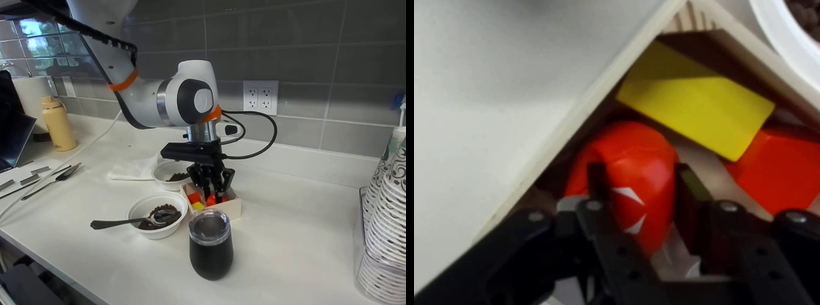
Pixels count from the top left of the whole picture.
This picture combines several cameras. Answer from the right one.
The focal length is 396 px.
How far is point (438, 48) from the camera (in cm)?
21.0
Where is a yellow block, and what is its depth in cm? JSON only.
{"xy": [696, 100], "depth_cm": 16.7}
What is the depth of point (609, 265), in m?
0.092
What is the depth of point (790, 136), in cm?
16.2
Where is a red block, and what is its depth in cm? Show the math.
Position in the image: (785, 165)
Opposite edges: (753, 199), (811, 132)
Span in the image = √((811 - 753)² + (199 - 132)²) = 89 px
Actual span ≈ 3.6 cm
Depth = focal length · actual span / span in the image = 396 · 3.6 / 89 = 16.0 cm
